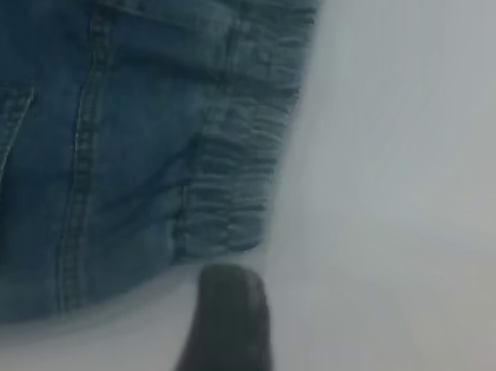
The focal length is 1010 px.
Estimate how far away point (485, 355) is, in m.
0.462
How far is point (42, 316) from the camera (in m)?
0.466
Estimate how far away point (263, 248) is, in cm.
49.9
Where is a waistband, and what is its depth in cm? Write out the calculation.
Location: (259, 104)
Edges: (219, 89), (293, 108)
Size in pixels = √((293 - 219)² + (108 - 89)²) = 76 px
True size ≈ 4.1 cm
Depth = focal length × true size / size in pixels = 1010 × 4.1 / 76 = 54.5 cm
